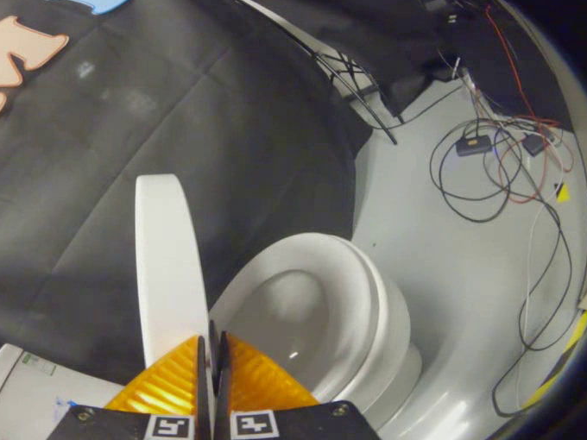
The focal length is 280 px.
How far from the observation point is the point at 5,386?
15.7 centimetres

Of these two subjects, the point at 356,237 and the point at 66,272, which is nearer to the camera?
the point at 66,272

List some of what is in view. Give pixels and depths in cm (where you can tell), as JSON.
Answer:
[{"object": "cistern", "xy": [22, 409], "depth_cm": 14.7}, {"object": "open bowl", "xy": [316, 314]}, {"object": "toilet lid", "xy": [167, 254]}]

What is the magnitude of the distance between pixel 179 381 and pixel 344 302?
226 millimetres

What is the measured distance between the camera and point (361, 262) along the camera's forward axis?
30.2 cm

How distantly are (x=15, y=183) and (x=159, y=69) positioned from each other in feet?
1.61

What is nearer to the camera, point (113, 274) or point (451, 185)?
point (113, 274)

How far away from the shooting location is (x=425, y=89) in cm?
102.7

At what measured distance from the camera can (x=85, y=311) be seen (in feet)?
1.74

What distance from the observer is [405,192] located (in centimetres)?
89.0

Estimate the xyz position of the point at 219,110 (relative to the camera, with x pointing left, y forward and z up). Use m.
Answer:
(0.168, 0.646, 0.317)

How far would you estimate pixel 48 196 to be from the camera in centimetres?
46.8

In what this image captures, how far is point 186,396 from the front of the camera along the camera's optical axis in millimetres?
75

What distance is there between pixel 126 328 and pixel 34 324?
27.0 centimetres

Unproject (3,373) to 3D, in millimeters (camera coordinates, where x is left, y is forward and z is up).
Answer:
(389, 176, -263)

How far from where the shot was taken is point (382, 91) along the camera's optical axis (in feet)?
3.56

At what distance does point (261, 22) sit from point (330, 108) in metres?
0.42

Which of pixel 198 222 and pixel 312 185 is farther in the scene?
pixel 312 185
